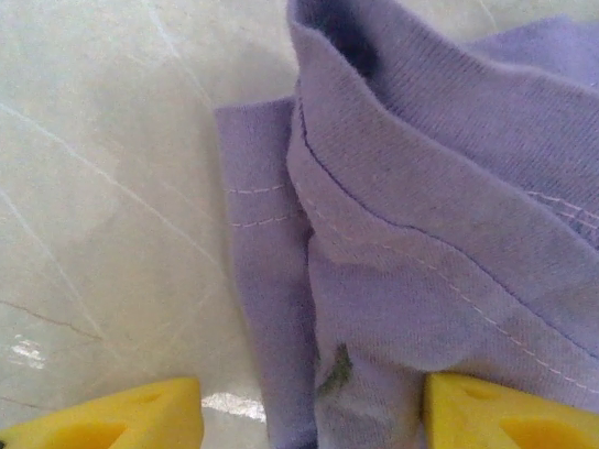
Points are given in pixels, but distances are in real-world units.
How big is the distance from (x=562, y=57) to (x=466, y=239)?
46mm

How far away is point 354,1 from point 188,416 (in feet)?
0.265

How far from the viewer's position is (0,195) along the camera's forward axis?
74 mm

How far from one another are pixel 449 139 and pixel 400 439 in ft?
0.196

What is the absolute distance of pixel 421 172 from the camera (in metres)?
0.071

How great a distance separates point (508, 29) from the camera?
0.299 feet

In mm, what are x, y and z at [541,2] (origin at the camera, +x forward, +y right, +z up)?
(92, 52, 48)

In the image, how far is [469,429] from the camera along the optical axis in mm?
66

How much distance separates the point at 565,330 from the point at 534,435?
0.021 m

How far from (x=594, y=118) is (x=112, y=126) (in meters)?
0.084

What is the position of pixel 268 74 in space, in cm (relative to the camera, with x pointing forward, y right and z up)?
(8.1, -0.6, 2.8)

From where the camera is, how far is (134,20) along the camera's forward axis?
7.4 centimetres

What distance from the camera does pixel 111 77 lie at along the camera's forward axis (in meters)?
0.075

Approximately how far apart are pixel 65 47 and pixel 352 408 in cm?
8.3

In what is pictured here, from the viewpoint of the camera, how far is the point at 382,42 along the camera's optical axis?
7.2cm

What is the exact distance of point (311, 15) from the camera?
0.232 ft

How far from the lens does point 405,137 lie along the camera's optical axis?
6.9 centimetres

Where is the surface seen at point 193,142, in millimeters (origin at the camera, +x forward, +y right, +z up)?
(80, -20, 15)
